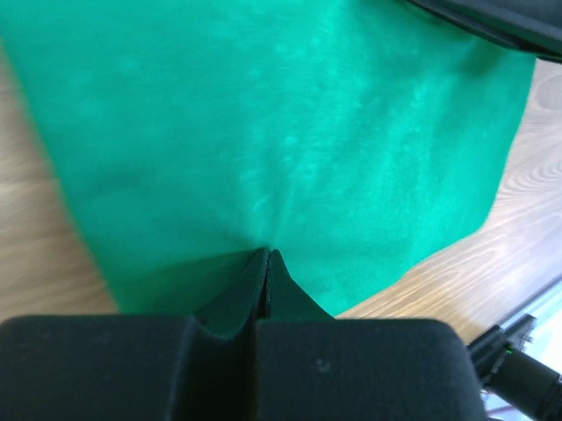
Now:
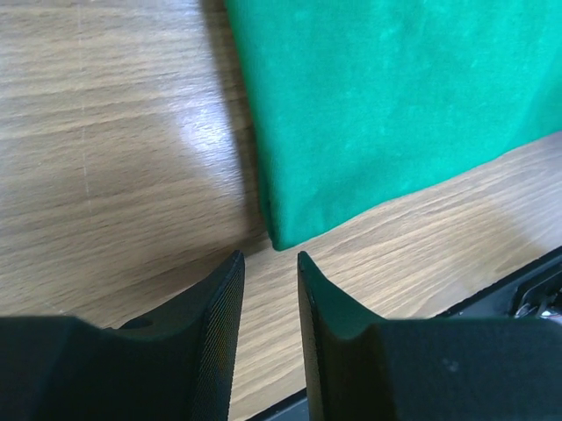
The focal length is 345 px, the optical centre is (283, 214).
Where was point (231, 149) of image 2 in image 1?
hidden
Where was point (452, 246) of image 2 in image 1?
hidden
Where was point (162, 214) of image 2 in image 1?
hidden
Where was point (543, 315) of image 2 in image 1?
[479, 396]
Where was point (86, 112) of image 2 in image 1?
out of view
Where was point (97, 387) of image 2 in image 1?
on the gripper
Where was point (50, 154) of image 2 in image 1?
out of view
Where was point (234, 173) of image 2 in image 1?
hidden
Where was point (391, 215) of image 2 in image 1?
hidden
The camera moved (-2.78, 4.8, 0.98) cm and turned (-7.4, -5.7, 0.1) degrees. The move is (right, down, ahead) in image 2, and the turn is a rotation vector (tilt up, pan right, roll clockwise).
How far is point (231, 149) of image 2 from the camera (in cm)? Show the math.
Same point in image 1: hidden, so can't triangulate
Depth by eye ≈ 12.9 cm
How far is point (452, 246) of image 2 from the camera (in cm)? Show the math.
Same point in image 1: hidden, so can't triangulate
Depth by eye ≈ 24.8 cm
